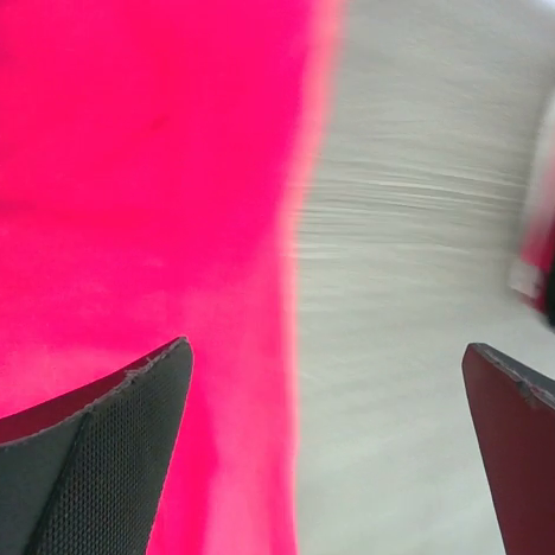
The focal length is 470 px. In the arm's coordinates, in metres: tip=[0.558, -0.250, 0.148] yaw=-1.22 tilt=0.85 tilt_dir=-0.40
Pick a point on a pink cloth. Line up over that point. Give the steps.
Pink cloth: pixel (133, 129)
Where the gripper would land: (181, 264)
Gap right in the image ≈ -0.017 m
Gap up in the image ≈ 0.068 m
Image right, in the arm's axes = (cos(yaw), sin(yaw)) = (cos(-1.22), sin(-1.22)) = (0.344, -0.939)
Image up, in the arm's axes = (-sin(yaw), cos(yaw)) = (0.939, 0.344)
Move = gap right × image right + gap up × image up = -0.017 × (0.344, -0.939) + 0.068 × (0.939, 0.344) = (0.058, 0.039) m
Goal = tip + move = (0.558, -0.250) + (0.058, 0.039) = (0.616, -0.211) m
Length of the move = √(0.058² + 0.039²) = 0.070 m
Lined up already (within 0.02 m)? 0.070 ≥ 0.02, so no
